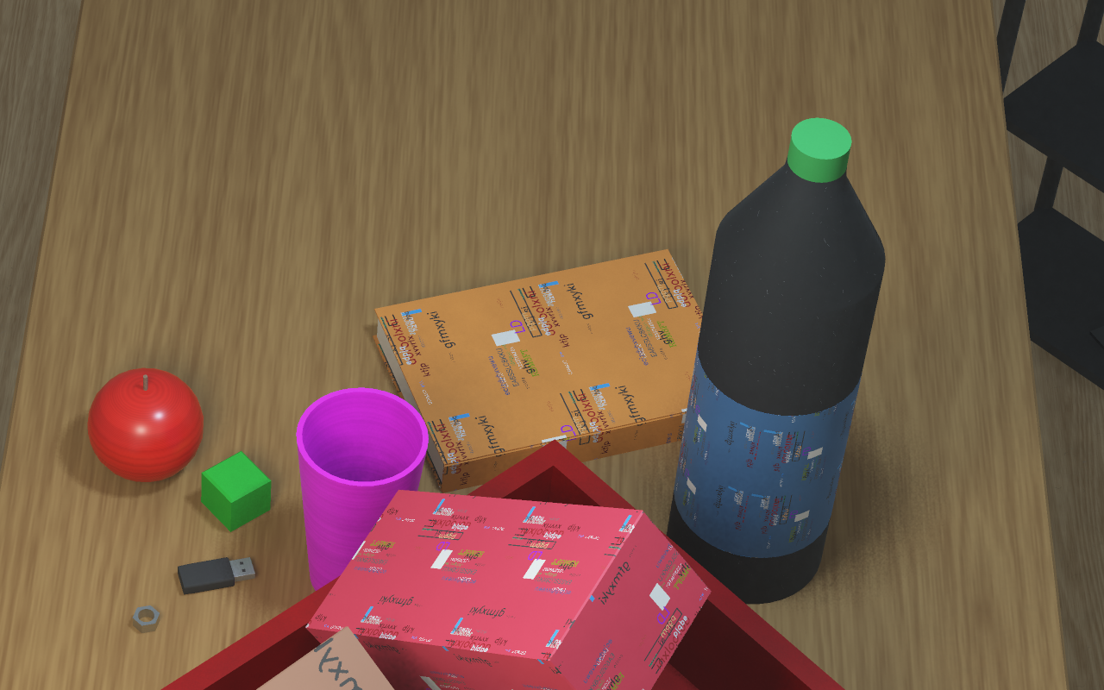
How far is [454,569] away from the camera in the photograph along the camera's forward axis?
166.8 cm

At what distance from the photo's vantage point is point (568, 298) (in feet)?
6.52

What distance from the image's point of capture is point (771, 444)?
1.77m

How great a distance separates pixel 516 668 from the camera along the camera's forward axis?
1601mm

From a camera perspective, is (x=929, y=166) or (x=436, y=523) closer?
(x=436, y=523)

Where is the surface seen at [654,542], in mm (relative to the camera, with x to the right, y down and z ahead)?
(49, 94, 1616)

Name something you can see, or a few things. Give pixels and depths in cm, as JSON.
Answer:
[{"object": "block", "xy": [235, 491], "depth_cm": 186.1}, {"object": "USB stick", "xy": [214, 574], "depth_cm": 184.5}]

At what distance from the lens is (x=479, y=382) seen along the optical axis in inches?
76.25

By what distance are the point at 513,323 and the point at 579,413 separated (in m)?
0.08

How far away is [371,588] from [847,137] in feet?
1.07

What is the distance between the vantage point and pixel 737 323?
5.666 feet

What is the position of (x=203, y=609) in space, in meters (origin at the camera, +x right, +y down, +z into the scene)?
(-0.189, 0.143, 1.837)

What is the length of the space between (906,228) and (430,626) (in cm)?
56.1

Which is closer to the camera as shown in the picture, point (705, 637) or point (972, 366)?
point (705, 637)

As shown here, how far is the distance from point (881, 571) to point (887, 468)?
78mm

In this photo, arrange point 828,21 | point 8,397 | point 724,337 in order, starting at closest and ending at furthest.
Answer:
point 724,337, point 828,21, point 8,397

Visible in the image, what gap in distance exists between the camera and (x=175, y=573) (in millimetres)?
1853

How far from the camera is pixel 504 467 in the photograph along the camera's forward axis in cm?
191.1
